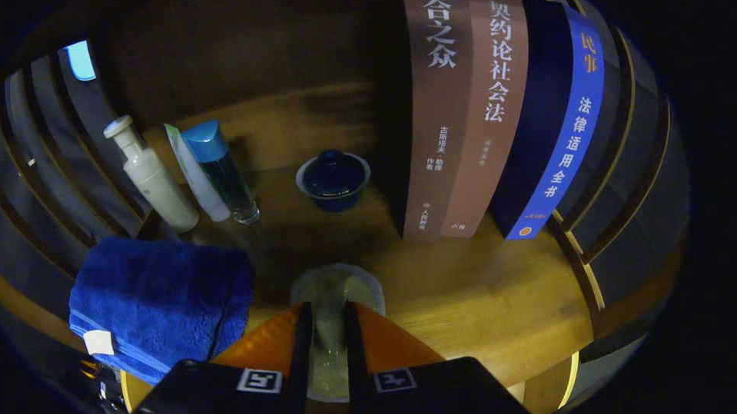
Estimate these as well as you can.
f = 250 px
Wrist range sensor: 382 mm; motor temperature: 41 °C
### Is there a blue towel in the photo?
Yes, on the left.

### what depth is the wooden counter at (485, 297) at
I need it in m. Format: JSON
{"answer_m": 0.193}

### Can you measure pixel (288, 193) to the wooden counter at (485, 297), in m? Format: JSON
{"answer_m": 0.254}

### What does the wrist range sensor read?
The wrist range sensor reads 382 mm.

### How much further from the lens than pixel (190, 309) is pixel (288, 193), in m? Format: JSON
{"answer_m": 0.167}

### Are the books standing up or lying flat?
The books are standing upright.

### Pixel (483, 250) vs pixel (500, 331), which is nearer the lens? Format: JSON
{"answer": "pixel (500, 331)"}

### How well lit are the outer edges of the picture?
Very dark, especially in the corners.

